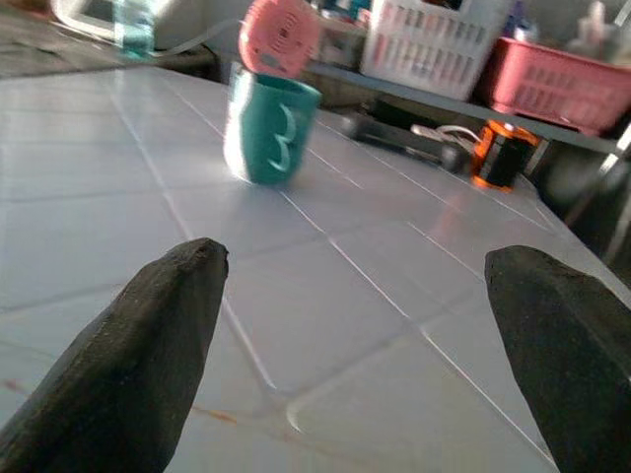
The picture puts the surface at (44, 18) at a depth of 104cm.
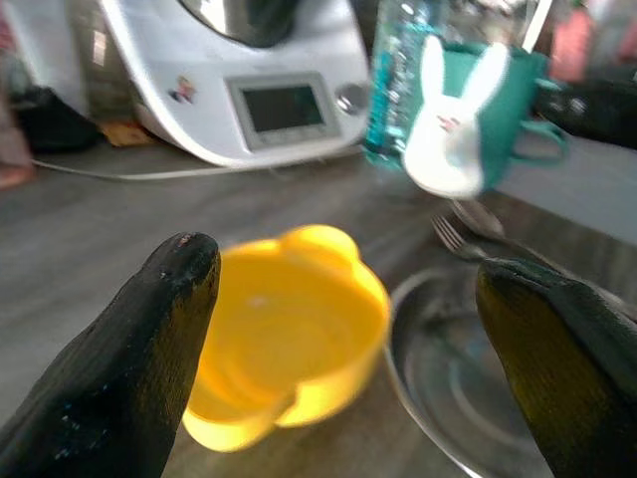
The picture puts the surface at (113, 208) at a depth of 36cm.
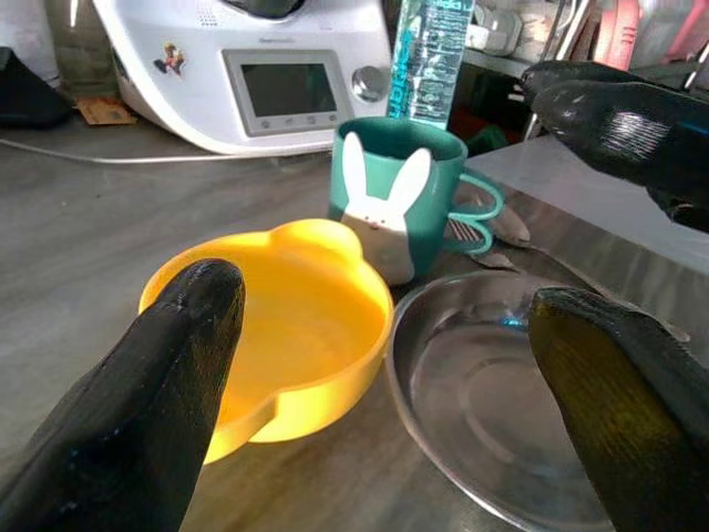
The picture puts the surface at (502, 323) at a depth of 26cm.
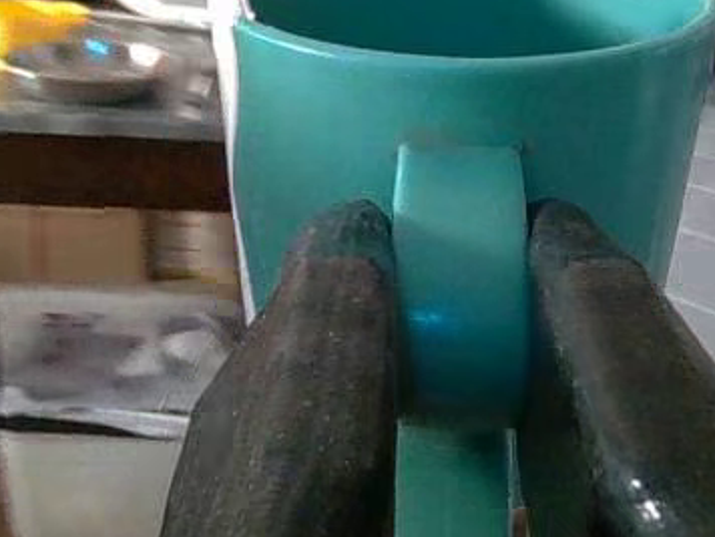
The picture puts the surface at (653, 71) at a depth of 10cm.
